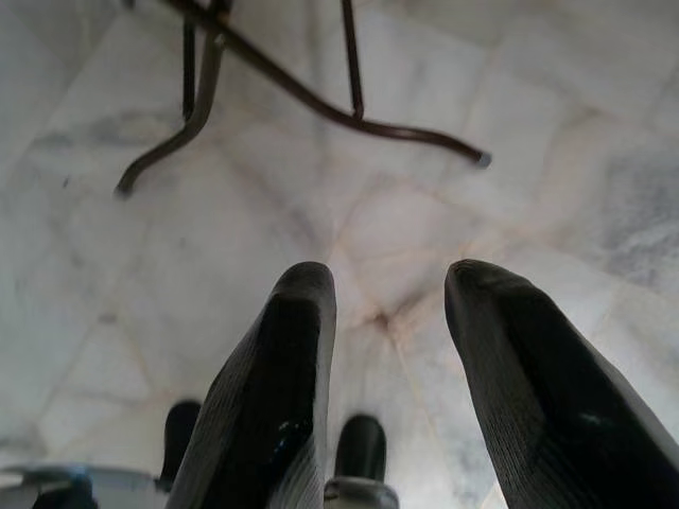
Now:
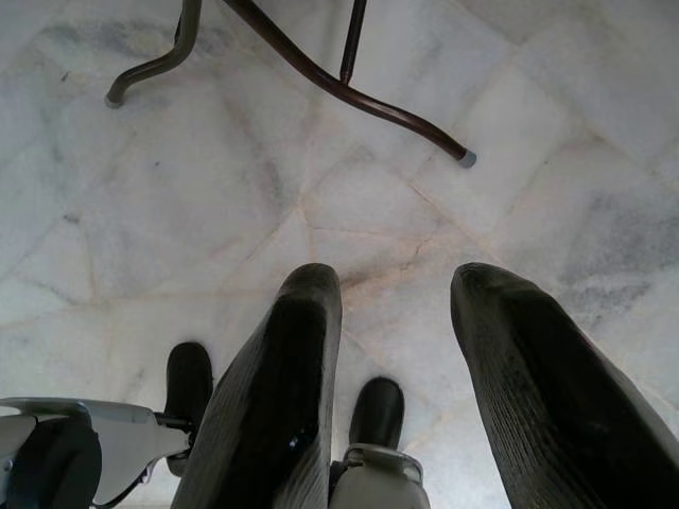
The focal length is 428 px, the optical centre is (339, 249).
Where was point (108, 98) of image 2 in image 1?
[120, 190]
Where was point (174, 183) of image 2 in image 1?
[205, 255]
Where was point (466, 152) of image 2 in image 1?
[480, 153]
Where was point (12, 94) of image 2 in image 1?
[15, 212]
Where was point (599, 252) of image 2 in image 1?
[631, 212]
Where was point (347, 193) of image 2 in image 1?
[379, 220]
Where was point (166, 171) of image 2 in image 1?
[193, 245]
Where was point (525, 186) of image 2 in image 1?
[543, 169]
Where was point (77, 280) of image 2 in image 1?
[130, 379]
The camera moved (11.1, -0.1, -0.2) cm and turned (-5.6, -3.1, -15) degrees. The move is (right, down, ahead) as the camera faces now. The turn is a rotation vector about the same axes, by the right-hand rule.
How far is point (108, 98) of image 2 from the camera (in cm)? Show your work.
Same point in image 1: (120, 190)
Lens distortion: small
Corrected for the turn = (120, 190) rotated by (5.6, 3.1, 15) degrees = (171, 97)
Shift in x = 171 - 108 = 63 px
Pixels from centre = 171 - 339 = -168 px
Depth = (focal length * move right - pixels from centre * move ahead) / shift = (428 * 11.1 - (-168) * (-0.2)) / 63 = (4750.8 - 33.6) / 63 = 4717.2 / 63 = 74.9 cm
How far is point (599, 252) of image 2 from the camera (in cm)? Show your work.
Same point in image 1: (631, 212)
Lens distortion: small
Corrected for the turn = (631, 212) rotated by (5.6, 3.1, 15) degrees = (673, 251)
Shift in x = 673 - 599 = 74 px
Pixels from centre = 673 - 339 = 334 px
Depth = (focal length * move right - pixels from centre * move ahead) / shift = (428 * 11.1 - 334 * (-0.2)) / 74 = (4750.8 - (-66.8)) / 74 = 4817.6 / 74 = 65.1 cm
